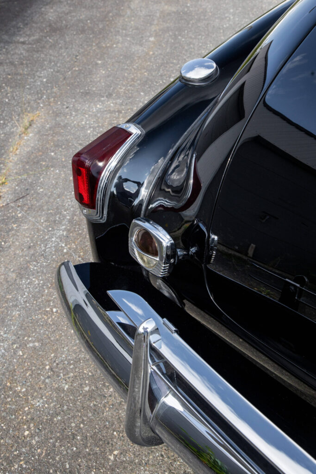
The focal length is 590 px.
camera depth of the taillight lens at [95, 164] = 122.9 centimeters
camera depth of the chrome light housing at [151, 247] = 113.8 centimeters
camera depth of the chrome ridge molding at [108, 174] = 122.4 centimeters
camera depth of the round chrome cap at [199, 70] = 130.8 centimeters
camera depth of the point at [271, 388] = 109.0 centimeters
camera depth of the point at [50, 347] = 151.8 centimeters
